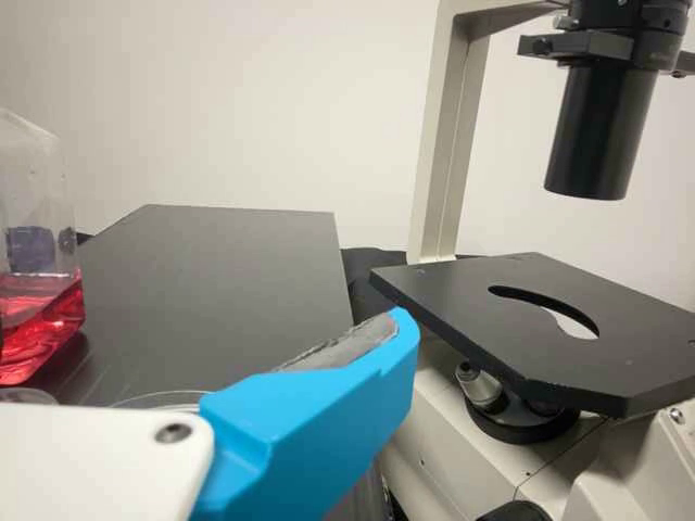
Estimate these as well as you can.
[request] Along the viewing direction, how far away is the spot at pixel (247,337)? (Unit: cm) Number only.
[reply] 31.6
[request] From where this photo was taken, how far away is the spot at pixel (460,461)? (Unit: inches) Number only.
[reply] 13.7
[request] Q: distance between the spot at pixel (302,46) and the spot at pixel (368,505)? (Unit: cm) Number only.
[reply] 98.7
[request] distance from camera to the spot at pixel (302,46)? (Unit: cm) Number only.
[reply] 100.3
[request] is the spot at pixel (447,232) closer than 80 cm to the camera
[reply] yes
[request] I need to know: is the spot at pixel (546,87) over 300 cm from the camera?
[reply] no
